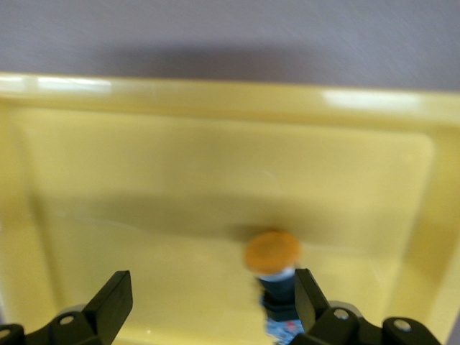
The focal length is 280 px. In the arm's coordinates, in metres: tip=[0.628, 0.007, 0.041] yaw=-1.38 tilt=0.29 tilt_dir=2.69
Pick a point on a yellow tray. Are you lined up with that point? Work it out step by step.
Yellow tray: pixel (149, 177)
Going straight down, the gripper lands at: (227, 233)
Offset right in the image ≈ -0.056 m
Offset up in the image ≈ 0.041 m
Image right, in the arm's axes = (cos(yaw), sin(yaw)) = (cos(-1.38), sin(-1.38)) = (0.190, -0.982)
Image up, in the arm's axes = (-sin(yaw), cos(yaw)) = (0.982, 0.190)
Move = offset right * image right + offset up * image up = -0.056 * (0.190, -0.982) + 0.041 * (0.982, 0.190) = (0.030, 0.063) m
Target = tip + move = (0.628, 0.007) + (0.030, 0.063) = (0.658, 0.070) m
Length of the move = sqrt(0.030^2 + 0.063^2) = 0.070 m
Lined up (within 0.02 m)? 0.070 >= 0.02, so no
